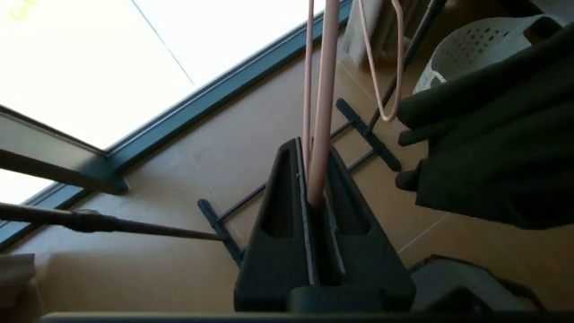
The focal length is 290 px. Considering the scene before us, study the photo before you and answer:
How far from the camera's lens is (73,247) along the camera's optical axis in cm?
125.0

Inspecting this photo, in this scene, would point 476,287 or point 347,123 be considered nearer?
point 476,287

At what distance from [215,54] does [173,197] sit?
2.202 feet

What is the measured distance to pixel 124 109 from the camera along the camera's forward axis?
1284 millimetres

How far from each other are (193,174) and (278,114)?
0.465 metres

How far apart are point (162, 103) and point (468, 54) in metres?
1.322

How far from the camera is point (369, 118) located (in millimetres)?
1278

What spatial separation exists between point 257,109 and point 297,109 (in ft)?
0.594

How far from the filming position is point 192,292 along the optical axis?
115.2cm

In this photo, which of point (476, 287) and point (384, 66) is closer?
point (476, 287)

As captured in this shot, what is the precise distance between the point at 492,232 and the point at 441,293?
41.5cm

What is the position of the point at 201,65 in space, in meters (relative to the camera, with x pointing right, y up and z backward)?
(-0.371, 0.436, -1.325)

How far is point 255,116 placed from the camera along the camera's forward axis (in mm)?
1330

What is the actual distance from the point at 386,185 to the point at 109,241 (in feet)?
3.909

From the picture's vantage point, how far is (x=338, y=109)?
130.1cm

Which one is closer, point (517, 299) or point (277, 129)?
point (517, 299)

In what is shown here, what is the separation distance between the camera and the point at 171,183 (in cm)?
128.7

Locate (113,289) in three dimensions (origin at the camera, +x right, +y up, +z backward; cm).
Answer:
(-69.5, -52.6, -118.6)

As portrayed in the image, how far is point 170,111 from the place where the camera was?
1333mm

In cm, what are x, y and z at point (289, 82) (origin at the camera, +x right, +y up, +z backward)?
(3.0, 36.6, -135.6)

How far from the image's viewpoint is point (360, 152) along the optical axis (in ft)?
4.069
